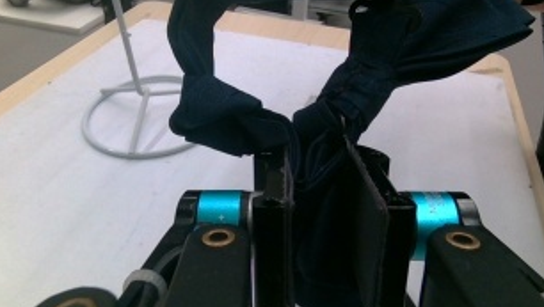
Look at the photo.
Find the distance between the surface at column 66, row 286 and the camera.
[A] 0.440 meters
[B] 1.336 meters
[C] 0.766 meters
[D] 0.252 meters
D
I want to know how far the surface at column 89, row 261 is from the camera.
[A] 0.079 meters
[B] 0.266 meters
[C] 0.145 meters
B
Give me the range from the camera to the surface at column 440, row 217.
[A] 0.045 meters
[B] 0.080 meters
B
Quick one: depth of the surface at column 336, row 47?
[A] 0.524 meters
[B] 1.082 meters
A
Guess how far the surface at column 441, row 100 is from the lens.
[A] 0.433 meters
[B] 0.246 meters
A
